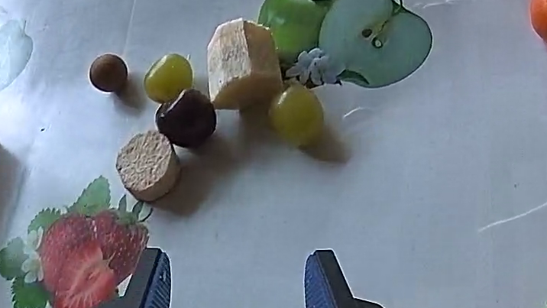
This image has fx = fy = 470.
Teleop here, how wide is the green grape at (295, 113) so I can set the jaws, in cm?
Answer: 2.5
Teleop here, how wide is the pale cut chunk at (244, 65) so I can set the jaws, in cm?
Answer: 3.3
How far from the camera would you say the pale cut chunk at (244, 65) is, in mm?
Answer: 206
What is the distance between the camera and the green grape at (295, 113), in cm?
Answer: 20.1
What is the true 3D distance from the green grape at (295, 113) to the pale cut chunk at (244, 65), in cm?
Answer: 3.1
